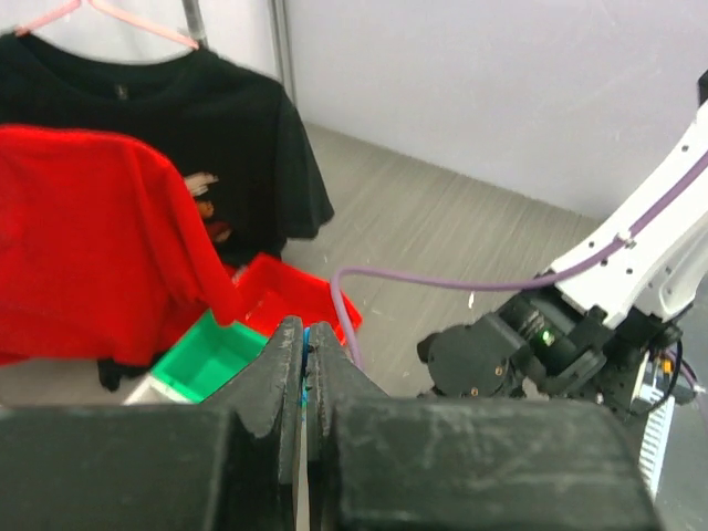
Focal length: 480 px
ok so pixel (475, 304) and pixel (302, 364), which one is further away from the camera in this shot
Pixel (475, 304)
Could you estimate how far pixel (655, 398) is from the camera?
0.664 meters
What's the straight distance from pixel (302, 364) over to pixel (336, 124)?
1.030 meters
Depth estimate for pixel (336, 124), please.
1.076 meters
